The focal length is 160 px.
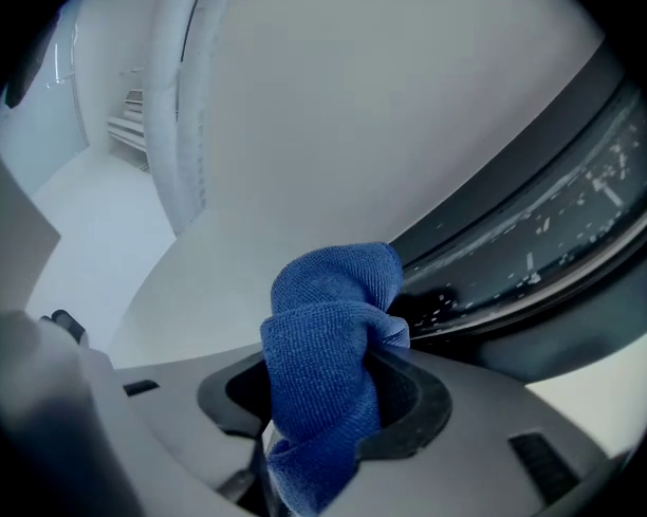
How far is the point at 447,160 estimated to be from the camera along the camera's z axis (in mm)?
121

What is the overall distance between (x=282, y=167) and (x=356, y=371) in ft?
0.663

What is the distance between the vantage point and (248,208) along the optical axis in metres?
0.232

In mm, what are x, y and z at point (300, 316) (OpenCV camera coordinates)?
(-9, 23, 61)

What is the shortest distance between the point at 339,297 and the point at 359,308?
0.44 inches

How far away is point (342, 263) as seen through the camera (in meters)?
0.083

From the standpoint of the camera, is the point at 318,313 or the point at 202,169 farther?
the point at 202,169

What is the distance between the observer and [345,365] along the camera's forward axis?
0.057 metres

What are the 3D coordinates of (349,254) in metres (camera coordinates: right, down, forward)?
(0.014, -0.002, 0.084)

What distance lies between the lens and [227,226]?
255mm

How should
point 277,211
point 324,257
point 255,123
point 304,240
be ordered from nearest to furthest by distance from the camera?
point 324,257 < point 255,123 < point 277,211 < point 304,240

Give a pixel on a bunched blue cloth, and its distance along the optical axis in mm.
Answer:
(327, 375), 54 mm

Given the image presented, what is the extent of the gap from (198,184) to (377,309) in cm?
30.2

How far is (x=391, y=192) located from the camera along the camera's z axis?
168 millimetres

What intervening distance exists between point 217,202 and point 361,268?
26.7cm

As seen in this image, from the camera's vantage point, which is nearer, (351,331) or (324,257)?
(351,331)

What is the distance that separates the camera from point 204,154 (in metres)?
0.166

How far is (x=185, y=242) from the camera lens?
22.3 cm
